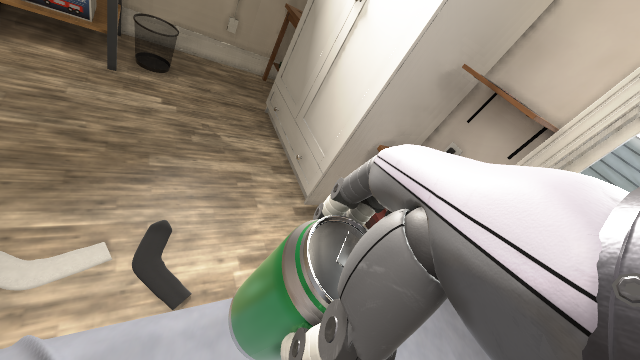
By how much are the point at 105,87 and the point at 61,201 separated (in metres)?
0.851

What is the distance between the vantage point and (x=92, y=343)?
19.54 inches

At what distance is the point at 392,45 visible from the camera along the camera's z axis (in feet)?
3.711

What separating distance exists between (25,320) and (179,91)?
1500 mm

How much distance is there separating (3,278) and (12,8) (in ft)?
6.052

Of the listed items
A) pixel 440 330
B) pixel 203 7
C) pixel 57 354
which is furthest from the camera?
pixel 203 7

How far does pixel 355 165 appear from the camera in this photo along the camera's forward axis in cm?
153.2

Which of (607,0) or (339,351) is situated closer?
(339,351)

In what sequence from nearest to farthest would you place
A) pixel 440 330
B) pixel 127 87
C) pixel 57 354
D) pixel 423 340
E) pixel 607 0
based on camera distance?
pixel 57 354 → pixel 423 340 → pixel 440 330 → pixel 607 0 → pixel 127 87

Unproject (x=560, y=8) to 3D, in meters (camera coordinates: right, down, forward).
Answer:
(1.058, -0.754, 1.147)

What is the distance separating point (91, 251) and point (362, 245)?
1.211m

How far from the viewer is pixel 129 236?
3.398 feet

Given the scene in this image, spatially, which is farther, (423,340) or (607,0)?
(607,0)

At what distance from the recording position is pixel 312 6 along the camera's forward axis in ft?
5.448

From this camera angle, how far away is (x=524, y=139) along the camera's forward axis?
1229mm

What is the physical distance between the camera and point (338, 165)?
1467 mm

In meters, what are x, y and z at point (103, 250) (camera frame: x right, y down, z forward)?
(-0.790, 0.257, 0.952)

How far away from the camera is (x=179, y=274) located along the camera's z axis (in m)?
1.028

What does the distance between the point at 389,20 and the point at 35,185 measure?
158.2 cm

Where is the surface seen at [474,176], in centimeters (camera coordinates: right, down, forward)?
(3.8, -0.1, 6.4)

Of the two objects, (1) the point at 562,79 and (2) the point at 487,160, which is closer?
(1) the point at 562,79

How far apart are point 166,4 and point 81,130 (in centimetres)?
130.7

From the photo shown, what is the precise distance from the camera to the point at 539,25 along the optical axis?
1204 mm
